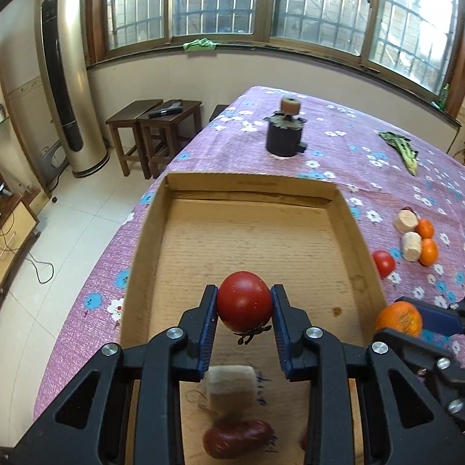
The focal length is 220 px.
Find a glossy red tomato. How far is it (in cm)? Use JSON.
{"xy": [245, 301], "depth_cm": 10.2}
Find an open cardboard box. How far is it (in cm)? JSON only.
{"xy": [358, 236], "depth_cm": 20.5}
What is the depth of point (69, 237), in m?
1.085
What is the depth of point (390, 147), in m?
0.432
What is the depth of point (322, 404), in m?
0.045
